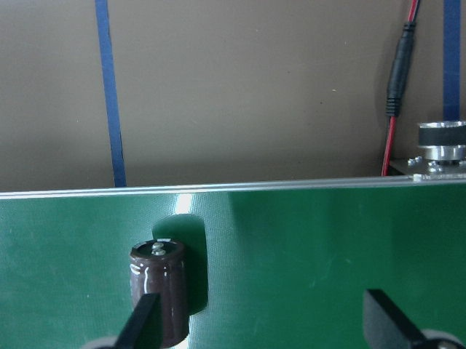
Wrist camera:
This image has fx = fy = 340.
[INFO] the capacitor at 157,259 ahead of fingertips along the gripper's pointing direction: 24 mm.
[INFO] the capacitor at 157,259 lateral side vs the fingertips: Left.
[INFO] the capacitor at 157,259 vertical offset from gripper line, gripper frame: 11 mm up.
